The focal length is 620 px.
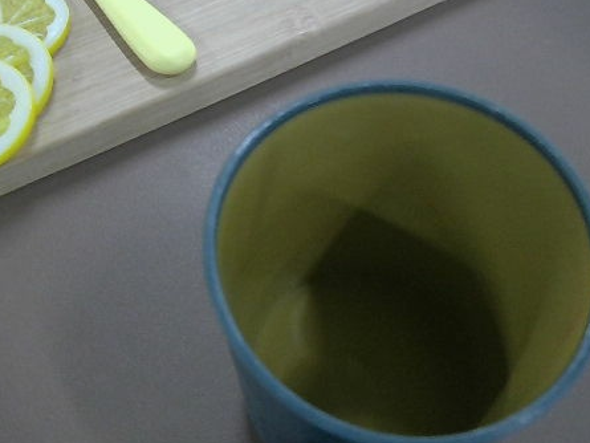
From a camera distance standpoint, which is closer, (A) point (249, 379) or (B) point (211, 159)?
(A) point (249, 379)

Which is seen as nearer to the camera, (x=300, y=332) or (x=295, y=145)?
(x=295, y=145)

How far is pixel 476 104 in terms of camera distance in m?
0.14

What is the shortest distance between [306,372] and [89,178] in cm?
11.8

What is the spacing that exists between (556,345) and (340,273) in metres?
0.09

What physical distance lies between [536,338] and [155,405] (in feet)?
0.40

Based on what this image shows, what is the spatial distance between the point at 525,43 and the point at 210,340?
20.2 cm

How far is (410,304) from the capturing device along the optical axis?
0.694ft

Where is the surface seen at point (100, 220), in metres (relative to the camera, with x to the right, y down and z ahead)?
(-0.075, 0.000, 0.239)

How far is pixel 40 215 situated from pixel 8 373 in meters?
0.06

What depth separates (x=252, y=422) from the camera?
0.654ft

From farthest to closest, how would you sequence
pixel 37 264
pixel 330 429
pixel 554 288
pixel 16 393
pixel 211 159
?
1. pixel 211 159
2. pixel 37 264
3. pixel 16 393
4. pixel 554 288
5. pixel 330 429

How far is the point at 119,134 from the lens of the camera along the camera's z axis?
0.25 metres

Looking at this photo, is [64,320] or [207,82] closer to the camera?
[64,320]

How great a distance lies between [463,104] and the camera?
0.14 metres

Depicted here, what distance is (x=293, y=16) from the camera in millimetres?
274

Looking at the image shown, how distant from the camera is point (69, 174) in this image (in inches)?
9.83

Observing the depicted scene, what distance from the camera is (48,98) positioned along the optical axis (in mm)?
247

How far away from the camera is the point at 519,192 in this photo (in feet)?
0.49

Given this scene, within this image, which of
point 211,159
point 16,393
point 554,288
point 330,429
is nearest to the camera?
point 330,429

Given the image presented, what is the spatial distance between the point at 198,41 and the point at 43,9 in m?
0.07

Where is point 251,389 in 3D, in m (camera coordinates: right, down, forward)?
(-0.009, 0.035, 0.132)

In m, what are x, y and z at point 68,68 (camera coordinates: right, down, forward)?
(-0.094, -0.064, 0.256)
